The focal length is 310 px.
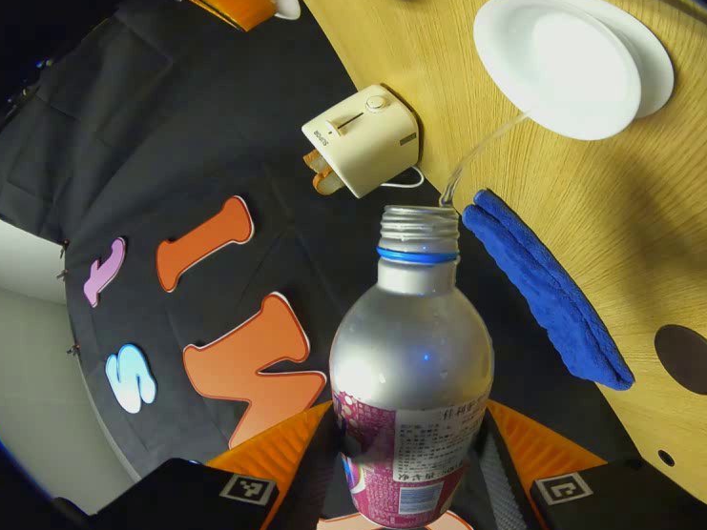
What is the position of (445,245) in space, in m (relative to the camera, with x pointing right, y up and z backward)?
(0.028, 0.007, -0.090)

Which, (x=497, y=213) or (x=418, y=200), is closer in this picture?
(x=497, y=213)

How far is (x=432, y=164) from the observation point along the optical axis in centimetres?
45.9

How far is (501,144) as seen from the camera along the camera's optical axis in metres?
0.26

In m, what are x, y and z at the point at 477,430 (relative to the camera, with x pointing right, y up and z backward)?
(0.047, -0.075, -0.097)

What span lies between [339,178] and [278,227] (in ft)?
0.61

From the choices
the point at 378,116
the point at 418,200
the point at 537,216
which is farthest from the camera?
the point at 418,200

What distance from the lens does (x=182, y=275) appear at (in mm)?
594

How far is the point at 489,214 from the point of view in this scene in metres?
0.33

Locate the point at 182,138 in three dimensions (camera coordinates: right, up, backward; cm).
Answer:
(-45.7, 37.3, -64.3)

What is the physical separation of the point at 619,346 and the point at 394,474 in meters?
0.32

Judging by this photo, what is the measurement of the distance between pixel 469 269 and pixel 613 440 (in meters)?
0.41

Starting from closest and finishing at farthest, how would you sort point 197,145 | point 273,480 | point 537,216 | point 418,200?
point 273,480
point 537,216
point 418,200
point 197,145

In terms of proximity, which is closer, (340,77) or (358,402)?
(358,402)

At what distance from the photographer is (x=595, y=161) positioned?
0.502 feet

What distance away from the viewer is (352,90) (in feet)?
2.06

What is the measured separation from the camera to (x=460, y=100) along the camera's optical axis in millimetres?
258

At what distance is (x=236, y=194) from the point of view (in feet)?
2.11

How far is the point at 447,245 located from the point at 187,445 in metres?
0.66

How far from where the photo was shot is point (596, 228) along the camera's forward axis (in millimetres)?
194

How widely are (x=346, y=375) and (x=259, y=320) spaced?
1.421ft

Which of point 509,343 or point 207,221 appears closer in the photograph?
point 509,343

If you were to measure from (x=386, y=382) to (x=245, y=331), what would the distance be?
1.507ft
